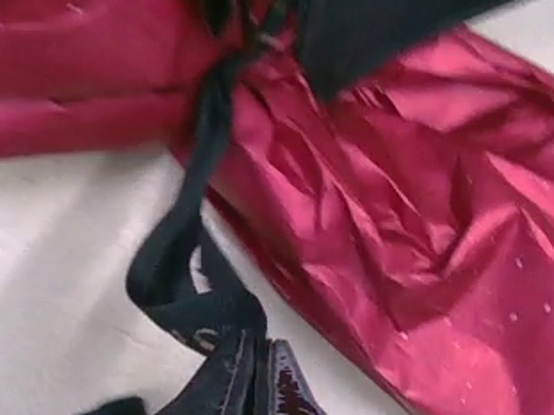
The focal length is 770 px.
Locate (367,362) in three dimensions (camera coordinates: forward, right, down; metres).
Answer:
(0.190, 0.023, 0.038)

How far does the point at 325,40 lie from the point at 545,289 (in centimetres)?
7.8

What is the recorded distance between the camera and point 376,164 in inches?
7.58

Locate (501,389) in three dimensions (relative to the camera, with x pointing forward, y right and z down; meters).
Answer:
(0.185, 0.055, 0.044)

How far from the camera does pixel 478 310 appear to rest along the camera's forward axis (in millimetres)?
185

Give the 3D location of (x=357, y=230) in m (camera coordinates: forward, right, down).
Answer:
(0.188, 0.020, 0.006)

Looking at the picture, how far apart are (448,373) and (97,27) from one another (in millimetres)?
114

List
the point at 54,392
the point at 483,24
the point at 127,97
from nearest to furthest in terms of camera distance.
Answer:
the point at 127,97 → the point at 54,392 → the point at 483,24

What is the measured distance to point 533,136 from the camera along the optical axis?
7.46 inches

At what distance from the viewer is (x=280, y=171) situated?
7.51 inches

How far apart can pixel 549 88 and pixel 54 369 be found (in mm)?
147

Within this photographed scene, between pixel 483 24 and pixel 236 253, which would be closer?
pixel 236 253

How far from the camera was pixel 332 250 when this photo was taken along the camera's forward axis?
190 millimetres

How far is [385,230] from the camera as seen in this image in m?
0.189

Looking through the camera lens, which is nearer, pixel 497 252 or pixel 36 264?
pixel 497 252

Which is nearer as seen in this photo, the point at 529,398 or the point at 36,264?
the point at 529,398

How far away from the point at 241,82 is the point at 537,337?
0.307 ft

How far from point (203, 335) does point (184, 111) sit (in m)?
0.056

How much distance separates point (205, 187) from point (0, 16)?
7.4 cm

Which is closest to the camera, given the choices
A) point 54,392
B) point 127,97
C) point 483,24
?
point 127,97

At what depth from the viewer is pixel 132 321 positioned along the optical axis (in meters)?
0.208

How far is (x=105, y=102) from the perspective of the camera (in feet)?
0.552

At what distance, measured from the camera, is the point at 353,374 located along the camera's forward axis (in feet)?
0.710
